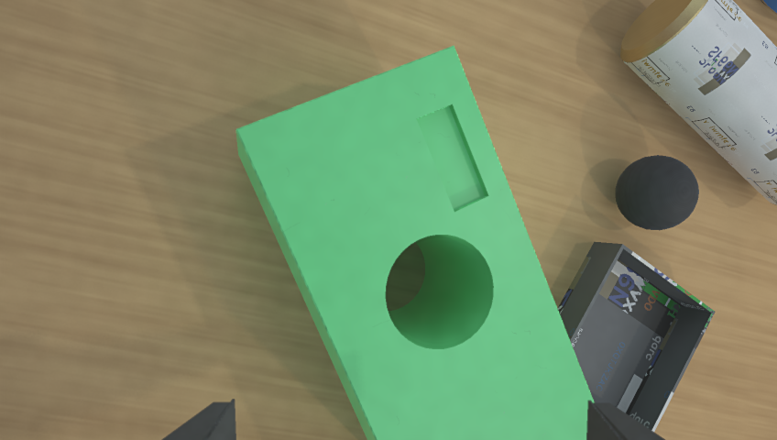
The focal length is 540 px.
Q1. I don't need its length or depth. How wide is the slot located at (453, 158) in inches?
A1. 0.6 inches

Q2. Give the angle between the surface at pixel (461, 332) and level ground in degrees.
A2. 90 deg

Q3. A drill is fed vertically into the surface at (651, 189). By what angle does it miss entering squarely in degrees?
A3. 47 deg

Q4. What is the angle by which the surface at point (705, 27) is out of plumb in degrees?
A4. 71 deg

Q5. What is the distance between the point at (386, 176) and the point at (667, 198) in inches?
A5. 6.3 inches

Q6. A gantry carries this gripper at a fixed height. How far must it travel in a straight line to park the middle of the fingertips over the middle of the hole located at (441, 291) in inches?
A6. 1.5 inches

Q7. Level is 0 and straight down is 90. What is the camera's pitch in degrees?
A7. 75 deg

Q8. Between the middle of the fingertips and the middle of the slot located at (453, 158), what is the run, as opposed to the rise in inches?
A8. 3.2 inches

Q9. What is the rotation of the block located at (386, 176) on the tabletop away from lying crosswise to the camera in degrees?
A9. 66 deg

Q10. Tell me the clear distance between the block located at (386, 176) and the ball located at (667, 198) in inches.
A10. 3.4 inches

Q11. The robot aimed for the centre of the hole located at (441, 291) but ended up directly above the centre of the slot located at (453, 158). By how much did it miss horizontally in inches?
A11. 1.9 inches

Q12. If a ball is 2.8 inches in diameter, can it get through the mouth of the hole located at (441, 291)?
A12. No

